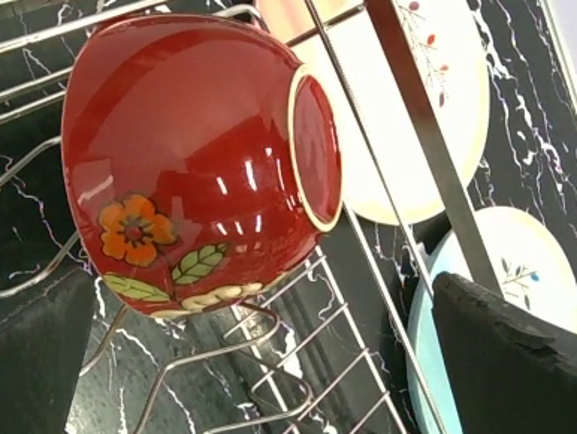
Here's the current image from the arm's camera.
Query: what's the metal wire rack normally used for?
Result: It's normally used to hold washed dishes while they drain and dry.
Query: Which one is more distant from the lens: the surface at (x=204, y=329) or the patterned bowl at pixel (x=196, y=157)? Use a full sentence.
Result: Comparing the surface at (x=204, y=329) with the patterned bowl at pixel (x=196, y=157), the object at greater depth is the surface at (x=204, y=329).
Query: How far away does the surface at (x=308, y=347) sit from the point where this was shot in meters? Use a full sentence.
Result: Along the camera's viewing axis, the surface at (x=308, y=347) is 0.339 metres out.
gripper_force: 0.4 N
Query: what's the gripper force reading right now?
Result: The gripper force reads 0.4 N.
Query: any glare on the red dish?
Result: yes, several bright reflections
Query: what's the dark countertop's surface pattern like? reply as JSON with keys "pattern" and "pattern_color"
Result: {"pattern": "marble veining", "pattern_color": "white"}
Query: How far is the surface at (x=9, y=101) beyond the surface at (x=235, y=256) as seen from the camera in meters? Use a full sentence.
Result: The depth of the surface at (x=9, y=101) minus the depth of the surface at (x=235, y=256) comes out to 0.066 metres.
